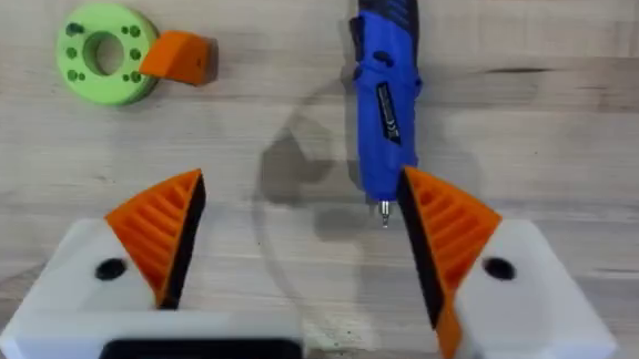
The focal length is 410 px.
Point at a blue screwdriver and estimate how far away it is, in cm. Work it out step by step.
Pixel: (384, 27)
Opposite edges: (358, 98), (417, 95)
Apparent size = sqrt((417 - 358)^2 + (98 - 95)^2) = 59 px
True size: about 4.7 cm
Distance = focal length * true size / apparent size = 410 * 4.7 / 59 = 32.7 cm
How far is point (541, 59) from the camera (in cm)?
34.2
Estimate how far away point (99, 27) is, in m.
0.348
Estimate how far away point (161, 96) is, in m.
0.372
